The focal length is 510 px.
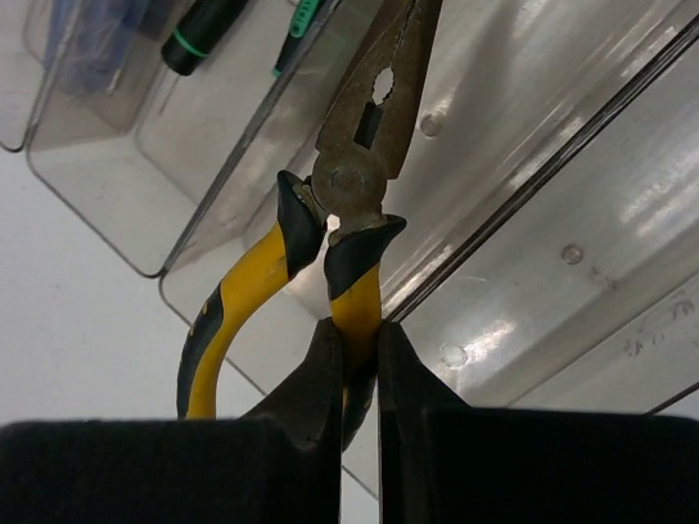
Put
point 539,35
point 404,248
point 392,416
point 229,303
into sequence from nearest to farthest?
1. point 392,416
2. point 229,303
3. point 539,35
4. point 404,248

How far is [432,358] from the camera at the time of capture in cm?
24.2

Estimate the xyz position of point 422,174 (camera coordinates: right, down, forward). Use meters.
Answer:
(0.031, -0.037, 0.212)

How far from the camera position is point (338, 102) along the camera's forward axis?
11.2 cm

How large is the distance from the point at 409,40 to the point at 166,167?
0.189m

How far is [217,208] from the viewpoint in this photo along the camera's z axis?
25.7 centimetres

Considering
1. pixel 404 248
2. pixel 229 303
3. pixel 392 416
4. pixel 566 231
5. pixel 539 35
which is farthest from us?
pixel 404 248

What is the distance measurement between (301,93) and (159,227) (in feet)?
0.308

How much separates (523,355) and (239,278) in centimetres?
14.6

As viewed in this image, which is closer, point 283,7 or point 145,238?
point 283,7

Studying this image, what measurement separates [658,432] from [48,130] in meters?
0.253

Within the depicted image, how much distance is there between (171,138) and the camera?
25.3 centimetres

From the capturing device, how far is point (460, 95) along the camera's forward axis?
0.195 metres

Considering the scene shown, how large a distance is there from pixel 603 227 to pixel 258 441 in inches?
7.51

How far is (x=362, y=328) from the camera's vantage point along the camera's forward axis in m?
0.131

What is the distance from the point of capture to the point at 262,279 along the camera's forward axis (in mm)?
131

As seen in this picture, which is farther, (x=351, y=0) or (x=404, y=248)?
(x=404, y=248)

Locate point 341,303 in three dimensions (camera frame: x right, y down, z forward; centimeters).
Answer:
(-0.2, 1.1, 13.0)

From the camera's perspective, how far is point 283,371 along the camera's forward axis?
0.908ft

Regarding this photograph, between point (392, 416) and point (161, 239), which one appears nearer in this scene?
point (392, 416)

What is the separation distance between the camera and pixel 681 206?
0.181 m

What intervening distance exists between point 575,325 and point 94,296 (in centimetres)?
27.3

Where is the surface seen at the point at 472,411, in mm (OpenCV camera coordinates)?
(9, 10, 35)
